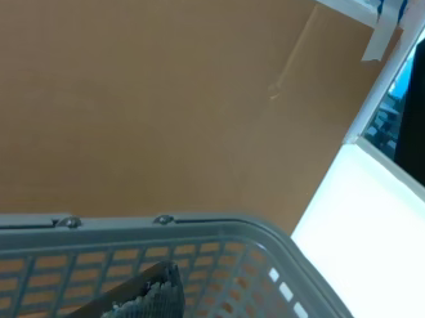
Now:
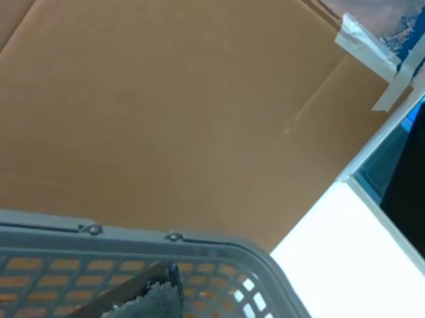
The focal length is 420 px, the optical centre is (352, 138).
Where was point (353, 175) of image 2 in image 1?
[362, 135]
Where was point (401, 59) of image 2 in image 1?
[380, 0]
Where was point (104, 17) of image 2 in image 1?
[34, 5]
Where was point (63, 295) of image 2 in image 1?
[61, 293]
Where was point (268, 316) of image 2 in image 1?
[282, 285]
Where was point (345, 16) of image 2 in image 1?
out of view
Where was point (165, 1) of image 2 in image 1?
out of view
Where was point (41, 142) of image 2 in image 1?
[13, 148]
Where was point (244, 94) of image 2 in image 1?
[214, 65]
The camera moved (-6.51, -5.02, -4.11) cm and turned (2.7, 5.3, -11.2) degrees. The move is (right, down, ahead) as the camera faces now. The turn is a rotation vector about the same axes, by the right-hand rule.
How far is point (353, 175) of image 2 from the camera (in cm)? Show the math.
Match in image 1: (362, 135)
Lens distortion: small
Corrected for the turn = (362, 135) rotated by (-2.7, -5.3, 11.2) degrees = (322, 153)
Parallax in x = 322 - 353 = -31 px
Pixels from centre = 322 - 352 = -30 px
Depth = (focal length * move right - pixels from centre * move ahead) / parallax = (420 * (-6.51) - (-30) * (-4.11)) / (-31) = (-2734.2 - 123.3) / (-31) = -2857.5 / (-31) = 92.2 cm
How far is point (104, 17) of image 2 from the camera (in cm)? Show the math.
Match in image 1: (34, 5)
Lens distortion: too large to triangulate
Depth: about 42.6 cm
